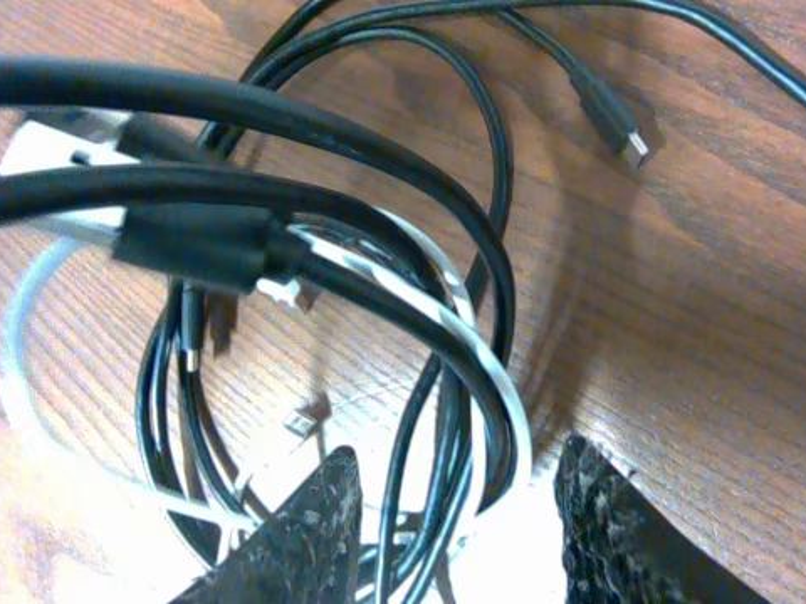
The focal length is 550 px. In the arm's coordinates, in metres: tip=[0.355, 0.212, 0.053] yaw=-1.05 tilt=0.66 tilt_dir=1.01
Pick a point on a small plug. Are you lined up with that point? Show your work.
Small plug: at (607, 109)
Going straight down, the gripper lands at: (503, 466)
Gap right in the image: about 0.026 m
Gap up in the image: about 0.094 m
Image right, in the arm's axes = (cos(yaw), sin(yaw)) = (cos(-1.05), sin(-1.05)) = (0.498, -0.867)
Image up, in the arm's axes = (-sin(yaw), cos(yaw)) = (0.867, 0.498)
Move = gap right * image right + gap up * image up = 0.026 * (0.498, -0.867) + 0.094 * (0.867, 0.498) = (0.094, 0.024) m
New position = tip + move = (0.355, 0.212) + (0.094, 0.024) = (0.449, 0.236) m
Distance to move = sqrt(0.094^2 + 0.024^2) = 0.097 m
Lined up (within 0.02 m)? 0.097 >= 0.02, so no
